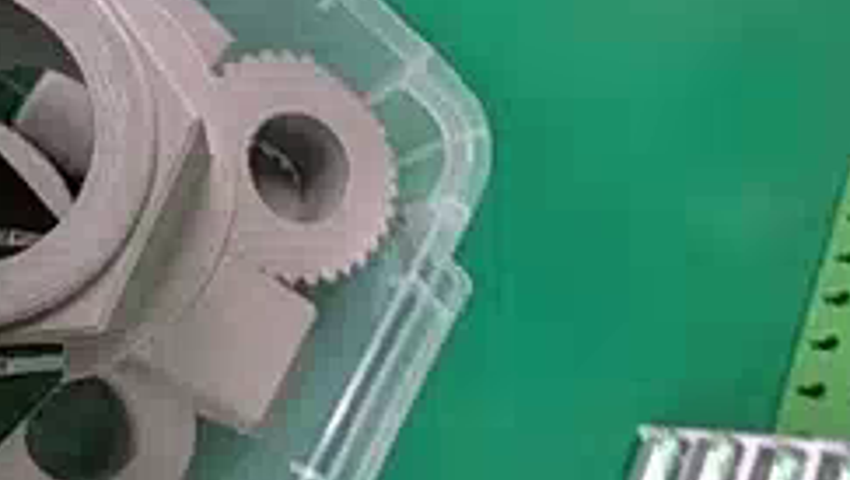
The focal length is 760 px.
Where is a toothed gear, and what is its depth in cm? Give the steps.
Position in the image: (316, 197)
Edge pixels: (301, 58), (319, 281)
Size in the image = √((319 - 301)² + (281 - 58)²) = 224 px
Actual size ≈ 10.1 cm
Depth = focal length × actual size / size in the image = 760 × 10.1 / 224 = 34.3 cm
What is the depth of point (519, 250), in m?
0.545
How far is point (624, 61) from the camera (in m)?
0.622
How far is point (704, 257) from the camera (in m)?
0.651
